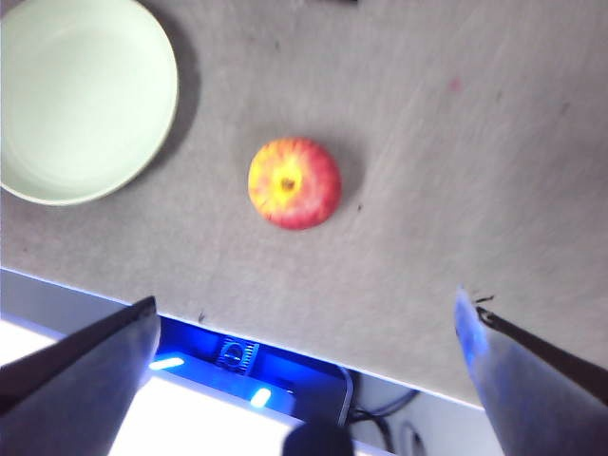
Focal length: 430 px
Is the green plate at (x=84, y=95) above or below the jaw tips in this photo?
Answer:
Above.
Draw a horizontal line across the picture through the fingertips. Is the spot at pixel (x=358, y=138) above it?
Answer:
Yes.
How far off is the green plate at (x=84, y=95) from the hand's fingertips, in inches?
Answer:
14.6 inches.
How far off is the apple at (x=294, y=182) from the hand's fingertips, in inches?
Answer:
7.2 inches.
